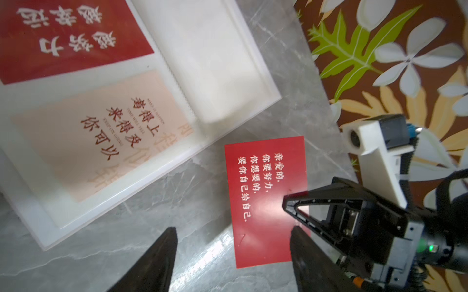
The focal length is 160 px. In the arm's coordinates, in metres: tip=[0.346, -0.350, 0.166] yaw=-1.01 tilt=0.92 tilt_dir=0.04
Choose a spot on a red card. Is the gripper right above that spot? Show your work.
Red card: pixel (267, 169)
Where the gripper would land: (170, 215)
Error right in the image ≈ 0.084 m
Error up in the image ≈ 0.050 m
Image right, in the arm's axes = (cos(yaw), sin(yaw)) = (cos(-1.01), sin(-1.01)) = (0.532, -0.847)
Image up, in the arm's axes = (-sin(yaw), cos(yaw)) = (0.847, 0.532)
Move = error right × image right + error up × image up = 0.084 × (0.532, -0.847) + 0.050 × (0.847, 0.532) = (0.087, -0.045) m
Goal = tip + move = (0.346, -0.350) + (0.087, -0.045) = (0.433, -0.395) m
Length of the move = √(0.087² + (-0.045)²) = 0.098 m
Lined up (within 0.02 m)? 0.098 ≥ 0.02, so no
